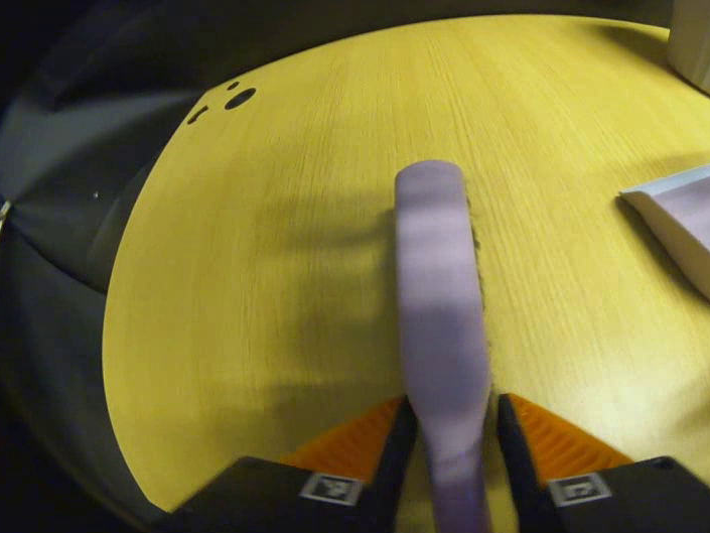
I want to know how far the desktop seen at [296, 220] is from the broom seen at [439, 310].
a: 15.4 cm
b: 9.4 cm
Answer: a
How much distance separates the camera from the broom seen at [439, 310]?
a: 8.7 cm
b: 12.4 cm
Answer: b
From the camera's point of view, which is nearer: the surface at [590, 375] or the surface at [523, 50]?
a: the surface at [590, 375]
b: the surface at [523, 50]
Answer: a
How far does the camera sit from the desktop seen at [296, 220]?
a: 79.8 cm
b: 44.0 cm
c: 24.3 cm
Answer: c
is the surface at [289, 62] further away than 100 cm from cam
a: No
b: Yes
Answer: a
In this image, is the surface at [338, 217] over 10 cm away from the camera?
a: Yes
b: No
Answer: a
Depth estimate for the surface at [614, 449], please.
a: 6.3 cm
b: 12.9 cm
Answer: a
